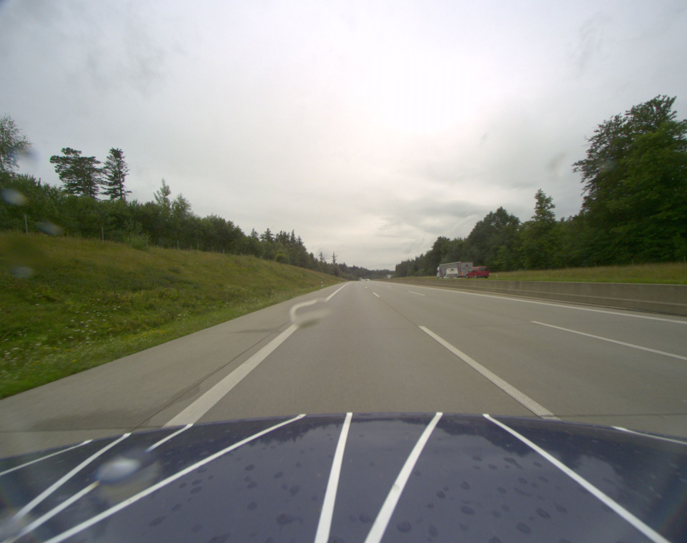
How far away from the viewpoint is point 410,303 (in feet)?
49.5

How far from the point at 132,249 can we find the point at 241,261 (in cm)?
2139

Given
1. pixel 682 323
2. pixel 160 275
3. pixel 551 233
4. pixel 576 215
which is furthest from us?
pixel 551 233

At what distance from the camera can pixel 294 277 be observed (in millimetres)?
53436

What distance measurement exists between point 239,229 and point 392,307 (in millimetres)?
62666

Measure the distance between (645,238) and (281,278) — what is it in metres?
58.9

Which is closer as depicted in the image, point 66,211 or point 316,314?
point 316,314

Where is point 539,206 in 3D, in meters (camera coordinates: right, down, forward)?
(49.91, -16.33, 67.18)

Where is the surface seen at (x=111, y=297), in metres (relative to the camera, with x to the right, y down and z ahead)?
(-10.66, 1.22, 12.47)

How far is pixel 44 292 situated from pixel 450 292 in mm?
23760

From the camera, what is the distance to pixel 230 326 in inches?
391

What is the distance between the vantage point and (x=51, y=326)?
28.1 feet

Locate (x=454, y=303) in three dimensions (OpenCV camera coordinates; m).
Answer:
(6.16, 1.80, 14.59)

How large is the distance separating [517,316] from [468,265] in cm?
4617

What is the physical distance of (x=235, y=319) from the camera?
37.4ft

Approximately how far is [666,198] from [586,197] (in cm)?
2057

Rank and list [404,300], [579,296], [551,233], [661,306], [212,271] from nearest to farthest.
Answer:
[661,306], [579,296], [404,300], [212,271], [551,233]

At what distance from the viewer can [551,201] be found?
69.1m

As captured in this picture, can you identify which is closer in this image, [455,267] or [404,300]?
[404,300]

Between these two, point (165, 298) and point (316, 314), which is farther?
point (165, 298)

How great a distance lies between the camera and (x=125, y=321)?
1043 cm

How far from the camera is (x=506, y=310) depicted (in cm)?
1127

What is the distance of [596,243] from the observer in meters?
48.4
